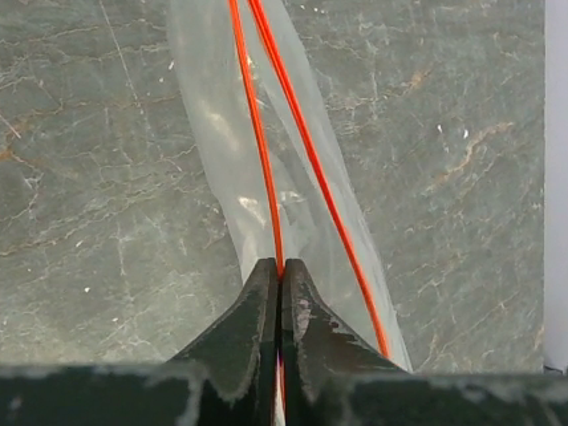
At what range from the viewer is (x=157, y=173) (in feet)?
1.06

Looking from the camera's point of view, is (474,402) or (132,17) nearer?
(474,402)

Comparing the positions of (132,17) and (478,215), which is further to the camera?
(478,215)

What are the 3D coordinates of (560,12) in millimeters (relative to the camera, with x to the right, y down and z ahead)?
(359, -260, 657)

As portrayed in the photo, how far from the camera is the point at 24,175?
275mm

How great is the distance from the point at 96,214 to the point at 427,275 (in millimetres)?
330

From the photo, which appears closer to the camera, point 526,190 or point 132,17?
point 132,17

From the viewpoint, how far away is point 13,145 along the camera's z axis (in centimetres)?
27.1

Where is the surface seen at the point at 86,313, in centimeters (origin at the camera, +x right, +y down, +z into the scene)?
(-11.4, 5.8, 30.0)

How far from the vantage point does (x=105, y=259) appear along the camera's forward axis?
30.5cm

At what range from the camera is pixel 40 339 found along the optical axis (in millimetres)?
284

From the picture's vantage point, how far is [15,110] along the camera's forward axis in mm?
270

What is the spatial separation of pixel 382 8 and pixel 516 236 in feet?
1.08

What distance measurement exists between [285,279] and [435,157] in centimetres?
41.3

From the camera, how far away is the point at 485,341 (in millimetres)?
581

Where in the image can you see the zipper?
(248, 85)

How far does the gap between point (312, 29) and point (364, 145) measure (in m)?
0.10

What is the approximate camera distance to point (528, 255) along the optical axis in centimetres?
63.8
